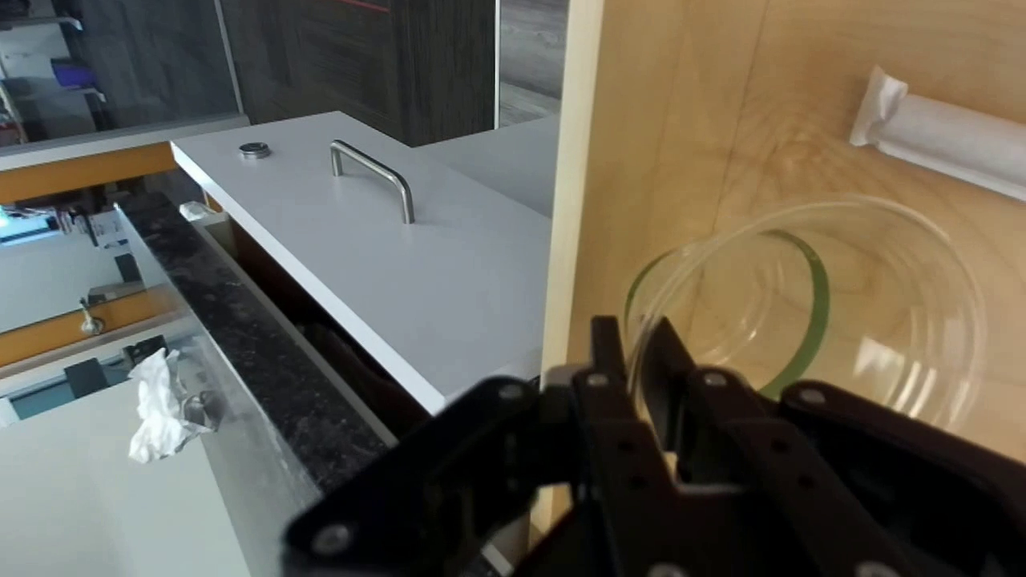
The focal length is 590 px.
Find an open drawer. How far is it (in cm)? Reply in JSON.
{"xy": [428, 272], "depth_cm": 35.0}
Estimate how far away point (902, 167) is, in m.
0.184
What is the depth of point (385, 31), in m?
1.768
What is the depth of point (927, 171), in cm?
18.0
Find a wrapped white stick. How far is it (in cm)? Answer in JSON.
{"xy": [954, 135], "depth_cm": 16.7}
